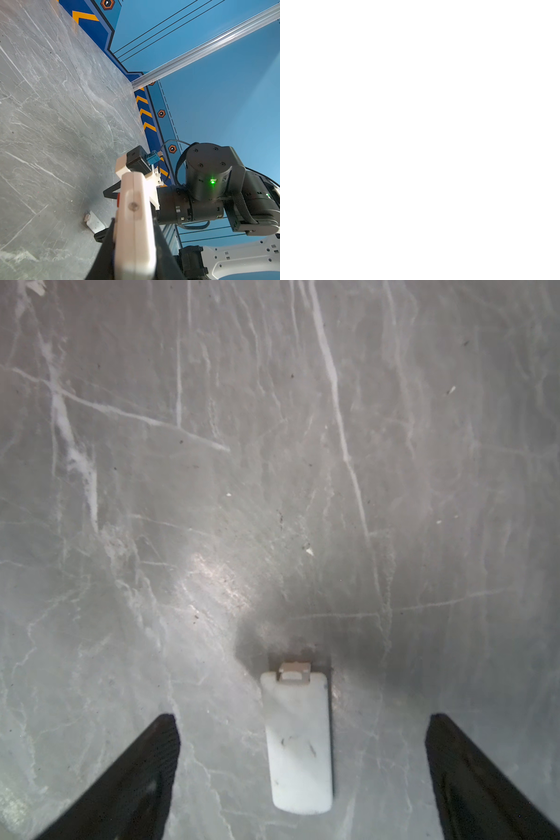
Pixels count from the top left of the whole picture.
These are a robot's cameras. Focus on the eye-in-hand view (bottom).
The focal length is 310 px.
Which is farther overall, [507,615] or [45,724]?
[45,724]

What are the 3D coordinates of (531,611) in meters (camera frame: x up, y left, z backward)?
(-0.017, -0.089, -0.104)

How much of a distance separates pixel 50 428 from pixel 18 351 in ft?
0.093

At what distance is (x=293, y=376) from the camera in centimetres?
10.8

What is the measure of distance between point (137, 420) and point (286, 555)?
0.242 feet

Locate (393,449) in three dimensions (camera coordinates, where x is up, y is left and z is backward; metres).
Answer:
(0.036, -0.039, -0.105)

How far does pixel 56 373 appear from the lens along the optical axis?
126 millimetres

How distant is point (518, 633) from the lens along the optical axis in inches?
4.16

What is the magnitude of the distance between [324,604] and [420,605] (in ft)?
0.116

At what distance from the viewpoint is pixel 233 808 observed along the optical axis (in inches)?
5.60

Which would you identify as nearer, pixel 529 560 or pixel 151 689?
pixel 529 560

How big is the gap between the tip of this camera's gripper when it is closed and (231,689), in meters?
0.046

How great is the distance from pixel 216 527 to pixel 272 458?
0.032 meters

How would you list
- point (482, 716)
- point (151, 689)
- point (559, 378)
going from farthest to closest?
1. point (151, 689)
2. point (482, 716)
3. point (559, 378)

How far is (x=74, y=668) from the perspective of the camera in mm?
147

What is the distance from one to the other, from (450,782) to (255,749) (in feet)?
0.261

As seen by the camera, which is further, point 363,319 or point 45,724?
point 45,724

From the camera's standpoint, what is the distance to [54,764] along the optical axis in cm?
15.8

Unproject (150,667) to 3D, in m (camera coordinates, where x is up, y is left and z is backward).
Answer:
(-0.042, 0.054, -0.139)

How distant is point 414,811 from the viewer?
0.411ft

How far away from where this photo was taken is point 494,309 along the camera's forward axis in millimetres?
92

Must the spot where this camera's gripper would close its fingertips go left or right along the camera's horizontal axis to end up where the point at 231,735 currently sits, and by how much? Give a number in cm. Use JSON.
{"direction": "left", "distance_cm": 2.7}

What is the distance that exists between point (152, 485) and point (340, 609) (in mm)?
85

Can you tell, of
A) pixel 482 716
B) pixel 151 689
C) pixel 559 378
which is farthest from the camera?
pixel 151 689

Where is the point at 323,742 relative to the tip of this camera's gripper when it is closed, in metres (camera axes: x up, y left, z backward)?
(-0.018, -0.009, -0.025)

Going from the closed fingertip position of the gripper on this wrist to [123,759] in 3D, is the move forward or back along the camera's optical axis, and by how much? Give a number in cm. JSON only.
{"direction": "back", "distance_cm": 1.8}

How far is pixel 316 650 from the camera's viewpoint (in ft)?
0.403
